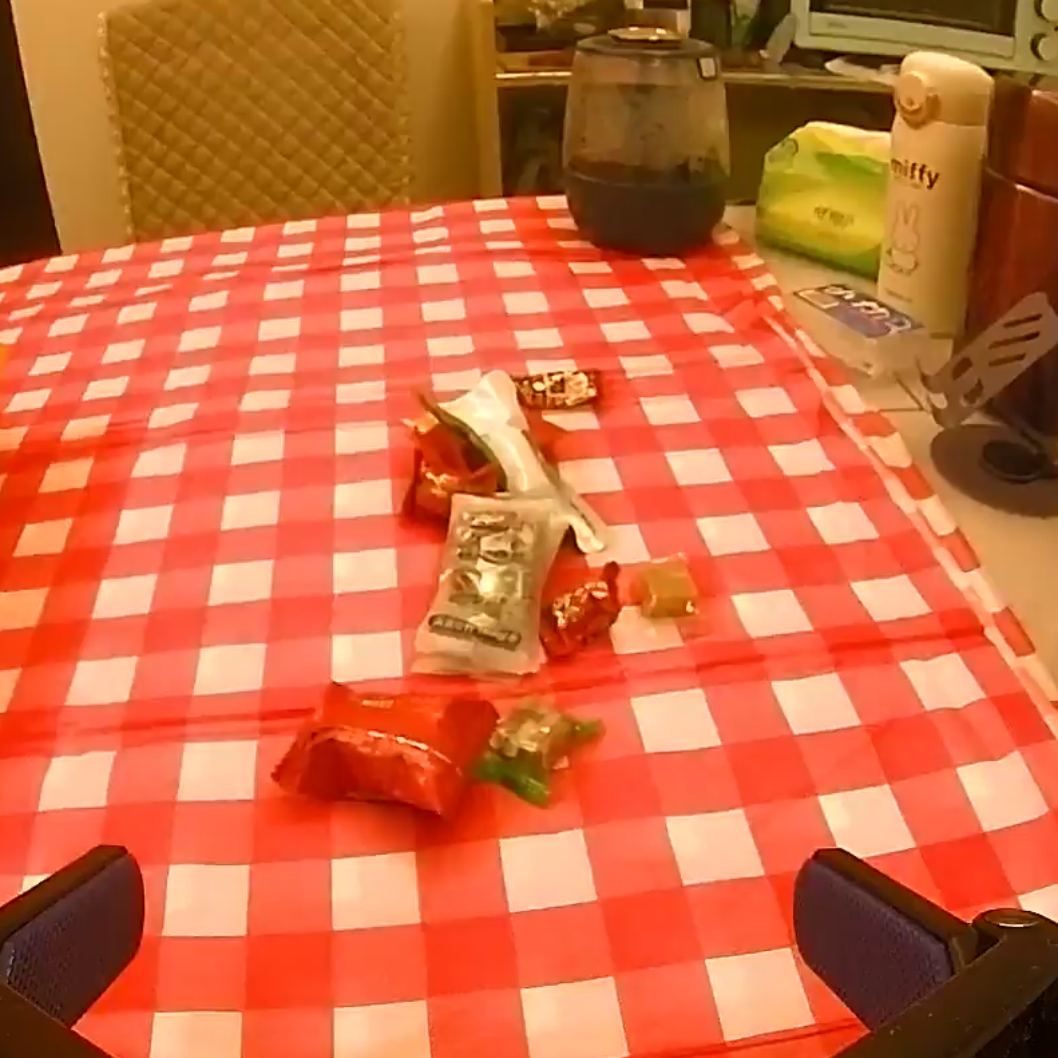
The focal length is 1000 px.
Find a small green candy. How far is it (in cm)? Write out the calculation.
Location: (534, 743)
Endpoints: (511, 792), (558, 709)
Size in the image = sqrt((558 - 511)**2 + (792 - 709)**2) = 95 px
Actual size ~ 3.3 cm
Depth = focal length * actual size / size in the image = 1000 * 3.3 / 95 = 34.7 cm
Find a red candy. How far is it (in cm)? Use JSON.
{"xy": [581, 609], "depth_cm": 39.0}
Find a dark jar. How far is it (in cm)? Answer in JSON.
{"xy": [648, 141], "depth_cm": 65.9}
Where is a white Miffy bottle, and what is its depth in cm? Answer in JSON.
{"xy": [928, 201], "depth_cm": 55.1}
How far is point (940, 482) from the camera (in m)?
0.474
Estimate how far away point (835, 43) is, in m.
1.148
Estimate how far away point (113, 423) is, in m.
0.563
